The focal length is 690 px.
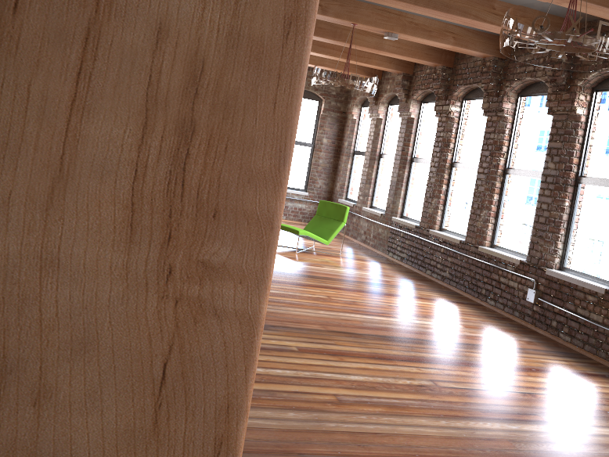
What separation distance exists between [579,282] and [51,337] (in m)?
7.01

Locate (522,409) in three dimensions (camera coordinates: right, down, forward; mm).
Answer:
(1481, 1228, 4746)

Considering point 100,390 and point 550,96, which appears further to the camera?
point 550,96

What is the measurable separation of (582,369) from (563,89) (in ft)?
10.1

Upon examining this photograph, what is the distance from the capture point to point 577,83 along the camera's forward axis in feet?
23.9

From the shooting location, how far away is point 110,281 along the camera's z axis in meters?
0.64

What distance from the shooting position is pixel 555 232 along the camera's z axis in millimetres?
7510

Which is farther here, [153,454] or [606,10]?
[606,10]

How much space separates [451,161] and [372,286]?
8.93 feet

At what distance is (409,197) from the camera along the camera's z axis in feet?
38.0

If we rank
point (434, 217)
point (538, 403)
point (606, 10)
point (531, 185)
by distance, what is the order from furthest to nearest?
1. point (434, 217)
2. point (531, 185)
3. point (538, 403)
4. point (606, 10)

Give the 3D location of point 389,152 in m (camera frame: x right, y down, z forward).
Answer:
(1.57, -1.39, 12.69)

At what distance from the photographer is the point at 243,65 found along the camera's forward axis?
2.12 feet

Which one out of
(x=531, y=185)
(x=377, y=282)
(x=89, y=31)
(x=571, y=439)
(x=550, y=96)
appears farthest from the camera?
(x=377, y=282)

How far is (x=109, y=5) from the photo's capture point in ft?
1.99

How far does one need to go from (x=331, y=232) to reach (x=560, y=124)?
13.8ft

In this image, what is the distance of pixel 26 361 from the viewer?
0.63 metres

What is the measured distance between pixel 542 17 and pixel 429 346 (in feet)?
10.4

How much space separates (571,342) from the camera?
6991 mm

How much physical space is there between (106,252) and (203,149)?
0.13 metres

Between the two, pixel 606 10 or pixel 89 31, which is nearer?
pixel 89 31

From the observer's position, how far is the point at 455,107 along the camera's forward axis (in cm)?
1012

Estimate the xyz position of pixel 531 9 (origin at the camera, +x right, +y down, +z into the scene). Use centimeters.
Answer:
(132, -127, 392)
